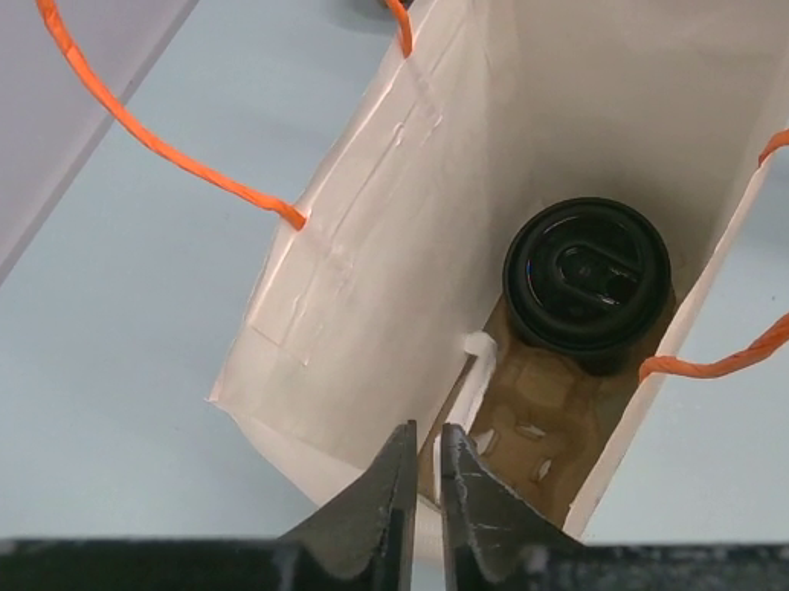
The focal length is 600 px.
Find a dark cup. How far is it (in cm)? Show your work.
Pixel: (586, 268)
Opposite edges: (511, 244), (659, 313)
Size in pixels = √((659 − 511)² + (313 − 244)²) = 163 px
Actual size ≈ 8.7 cm
Depth = focal length × actual size / size in pixels = 600 × 8.7 / 163 = 32.0 cm
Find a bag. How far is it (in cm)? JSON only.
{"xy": [525, 104], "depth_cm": 29.6}
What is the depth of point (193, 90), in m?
0.58
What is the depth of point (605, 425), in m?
0.38
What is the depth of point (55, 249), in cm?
55.2
